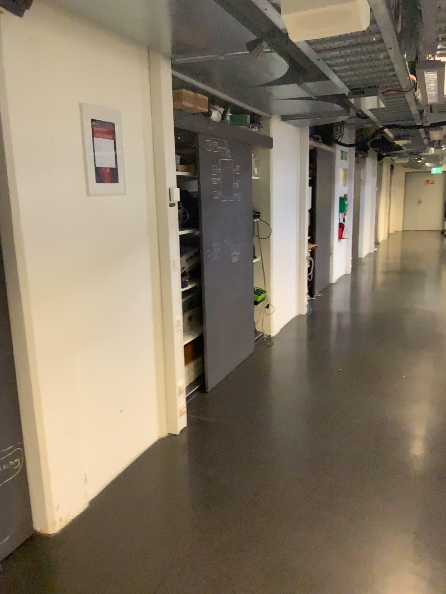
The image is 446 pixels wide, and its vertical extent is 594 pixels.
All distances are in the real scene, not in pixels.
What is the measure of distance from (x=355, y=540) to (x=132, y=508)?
104 centimetres

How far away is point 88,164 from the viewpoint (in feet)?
7.59

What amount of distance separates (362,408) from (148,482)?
1.59m

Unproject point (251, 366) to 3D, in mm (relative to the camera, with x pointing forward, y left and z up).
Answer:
(4355, -236, -627)

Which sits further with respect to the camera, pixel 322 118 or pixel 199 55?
pixel 322 118

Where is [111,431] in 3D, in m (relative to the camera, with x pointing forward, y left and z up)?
(2.63, 0.60, -0.72)

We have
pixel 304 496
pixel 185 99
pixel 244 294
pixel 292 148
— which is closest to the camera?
pixel 304 496

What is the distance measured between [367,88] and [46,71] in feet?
6.53

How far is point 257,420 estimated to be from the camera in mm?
3297

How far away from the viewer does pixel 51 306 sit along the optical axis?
2.14 metres

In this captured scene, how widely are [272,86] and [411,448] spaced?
2442 mm

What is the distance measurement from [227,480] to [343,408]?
3.85 feet

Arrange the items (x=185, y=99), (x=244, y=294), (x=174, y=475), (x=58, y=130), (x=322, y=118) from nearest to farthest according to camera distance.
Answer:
1. (x=58, y=130)
2. (x=174, y=475)
3. (x=185, y=99)
4. (x=244, y=294)
5. (x=322, y=118)

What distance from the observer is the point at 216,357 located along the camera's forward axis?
399 centimetres

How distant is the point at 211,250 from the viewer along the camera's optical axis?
12.6 ft

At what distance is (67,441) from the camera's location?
7.46 ft

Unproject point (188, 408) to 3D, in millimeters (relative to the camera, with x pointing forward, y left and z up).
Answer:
(3547, 255, -809)

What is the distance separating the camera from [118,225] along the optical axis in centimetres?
257

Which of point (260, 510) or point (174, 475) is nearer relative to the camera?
point (260, 510)

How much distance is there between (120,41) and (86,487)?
2217 mm

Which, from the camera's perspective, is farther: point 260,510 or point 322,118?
point 322,118

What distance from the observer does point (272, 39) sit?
6.87ft

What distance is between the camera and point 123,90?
253cm
